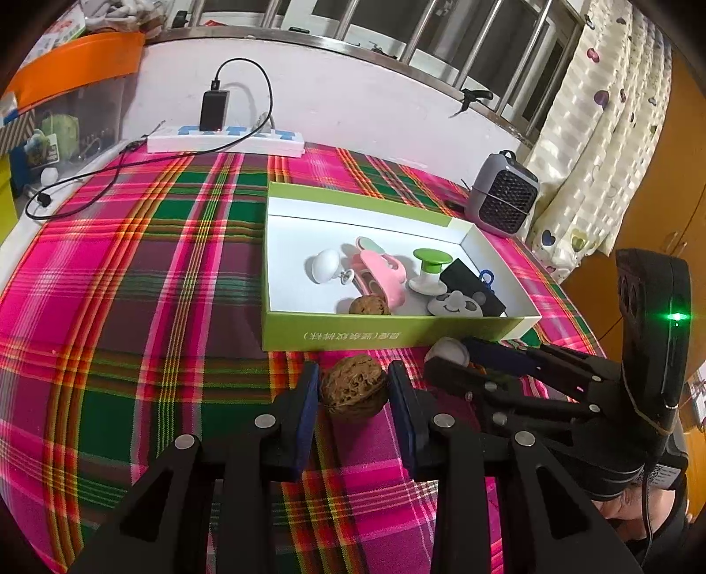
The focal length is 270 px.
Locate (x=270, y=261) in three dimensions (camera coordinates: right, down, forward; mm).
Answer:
(-62, -29, 197)

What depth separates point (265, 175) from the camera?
298mm

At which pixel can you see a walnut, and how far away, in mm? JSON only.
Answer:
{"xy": [354, 389], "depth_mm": 105}

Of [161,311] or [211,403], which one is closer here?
[211,403]

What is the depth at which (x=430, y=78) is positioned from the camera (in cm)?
40.5

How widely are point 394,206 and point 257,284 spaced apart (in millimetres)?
159

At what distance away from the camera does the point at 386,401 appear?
10.9 cm

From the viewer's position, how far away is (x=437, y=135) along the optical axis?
0.51 metres

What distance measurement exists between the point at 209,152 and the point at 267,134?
0.326 feet

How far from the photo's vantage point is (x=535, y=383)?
0.20 metres

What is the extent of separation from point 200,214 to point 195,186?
6.6 centimetres

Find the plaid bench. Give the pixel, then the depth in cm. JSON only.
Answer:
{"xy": [155, 264], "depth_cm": 16.1}

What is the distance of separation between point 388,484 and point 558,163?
0.82 meters

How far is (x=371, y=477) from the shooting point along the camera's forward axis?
0.382ft

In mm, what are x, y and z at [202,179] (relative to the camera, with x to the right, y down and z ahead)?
(-175, -141, 259)

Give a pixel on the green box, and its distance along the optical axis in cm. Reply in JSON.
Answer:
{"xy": [397, 336], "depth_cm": 16.3}

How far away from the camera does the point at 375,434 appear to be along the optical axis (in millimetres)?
134

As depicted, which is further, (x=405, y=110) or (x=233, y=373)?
(x=405, y=110)

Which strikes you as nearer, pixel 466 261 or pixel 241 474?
pixel 241 474

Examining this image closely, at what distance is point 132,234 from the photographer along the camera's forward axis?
17.0 centimetres
